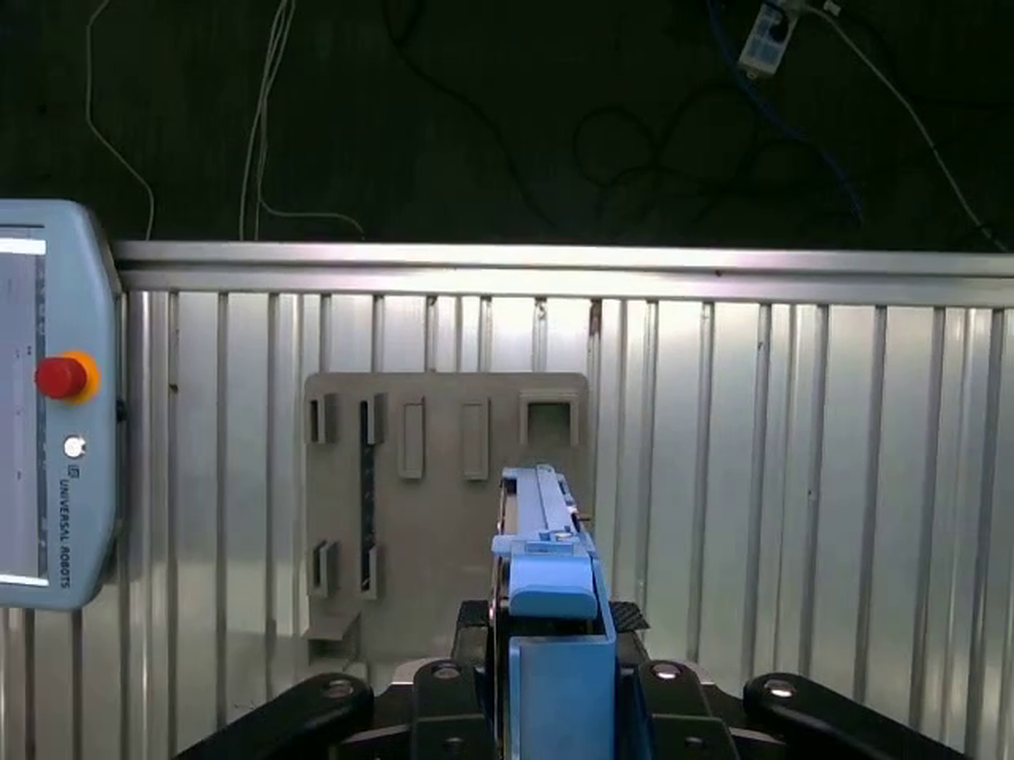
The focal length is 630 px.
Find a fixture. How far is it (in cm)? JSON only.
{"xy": [446, 477], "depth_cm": 45.5}
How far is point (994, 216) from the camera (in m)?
1.207
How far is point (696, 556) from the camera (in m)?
0.454
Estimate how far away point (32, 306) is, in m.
0.443
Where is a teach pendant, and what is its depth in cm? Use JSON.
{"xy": [56, 404], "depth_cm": 44.1}
